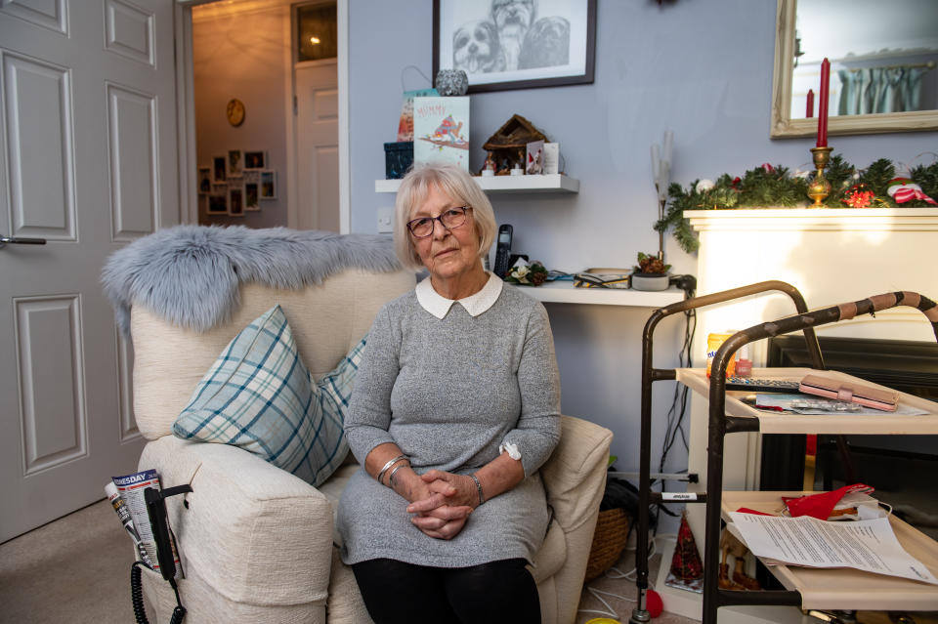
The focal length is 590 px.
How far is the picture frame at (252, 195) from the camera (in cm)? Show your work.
Edges: (251, 182), (252, 211)
True size across the line of sight ≈ 21.3 cm
Size in the image = √((252 - 251)² + (211 - 182)²) = 29 px
Depth = focal length × true size / size in the image = 590 × 21.3 / 29 = 433.3 cm
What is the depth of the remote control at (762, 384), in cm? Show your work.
Edges: (725, 383), (799, 386)
True size across the line of sight ≈ 15.2 cm
Size in the image = √((799 - 725)² + (386 - 383)²) = 74 px
Depth = focal length × true size / size in the image = 590 × 15.2 / 74 = 121.2 cm
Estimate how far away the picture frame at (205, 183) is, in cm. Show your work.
Edges: (204, 167), (205, 194)
True size across the line of sight ≈ 20.8 cm
Size in the image = √((205 - 204)² + (194 - 167)²) = 27 px
Depth = focal length × true size / size in the image = 590 × 20.8 / 27 = 454.5 cm
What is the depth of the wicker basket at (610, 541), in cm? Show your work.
Edges: (608, 509), (591, 582)
True size across the line of sight ≈ 22.9 cm
Size in the image = √((608 - 591)² + (582 - 509)²) = 75 px
Depth = focal length × true size / size in the image = 590 × 22.9 / 75 = 180.1 cm
